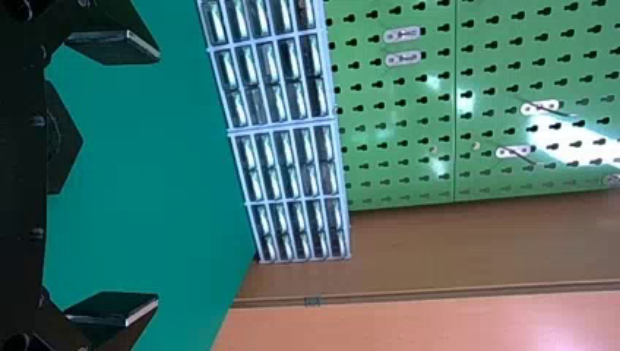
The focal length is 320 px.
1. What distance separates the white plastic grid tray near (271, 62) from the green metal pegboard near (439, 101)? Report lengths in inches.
about 15.7 inches
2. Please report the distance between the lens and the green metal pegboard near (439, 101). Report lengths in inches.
about 28.8 inches
